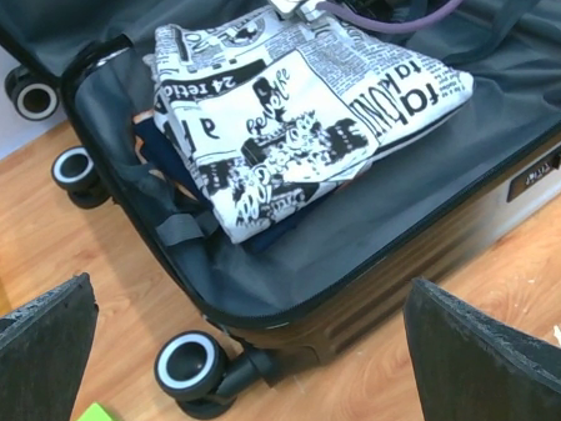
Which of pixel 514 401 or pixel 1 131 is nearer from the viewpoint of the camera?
pixel 514 401

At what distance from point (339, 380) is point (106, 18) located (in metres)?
0.457

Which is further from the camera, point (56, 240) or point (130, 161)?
point (56, 240)

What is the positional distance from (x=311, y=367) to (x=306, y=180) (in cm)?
14.8

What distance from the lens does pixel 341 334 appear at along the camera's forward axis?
1.270ft

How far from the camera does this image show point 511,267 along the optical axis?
1.454ft

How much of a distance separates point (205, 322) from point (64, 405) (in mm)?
360

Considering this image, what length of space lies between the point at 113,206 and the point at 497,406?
0.546m

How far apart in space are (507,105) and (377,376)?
0.284 metres

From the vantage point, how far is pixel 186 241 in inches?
16.61

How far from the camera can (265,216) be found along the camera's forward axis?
417 millimetres

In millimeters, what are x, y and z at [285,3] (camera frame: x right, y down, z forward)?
(4, -192, 506)

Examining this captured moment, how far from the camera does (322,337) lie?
371mm

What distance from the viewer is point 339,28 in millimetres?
514

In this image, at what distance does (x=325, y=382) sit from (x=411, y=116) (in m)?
0.221

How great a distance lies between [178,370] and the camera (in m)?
0.402

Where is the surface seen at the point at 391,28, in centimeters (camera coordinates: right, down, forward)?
(10.3, -17.0, 51.2)

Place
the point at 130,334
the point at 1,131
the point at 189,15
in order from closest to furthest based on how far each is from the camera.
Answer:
1. the point at 130,334
2. the point at 189,15
3. the point at 1,131

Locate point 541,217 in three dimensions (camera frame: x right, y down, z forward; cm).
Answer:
(21.9, 0.7, 46.3)

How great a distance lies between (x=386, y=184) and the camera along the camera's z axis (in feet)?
1.601

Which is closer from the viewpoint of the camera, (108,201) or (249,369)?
(249,369)

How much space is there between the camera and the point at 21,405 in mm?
97

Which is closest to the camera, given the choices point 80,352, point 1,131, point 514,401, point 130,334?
point 514,401
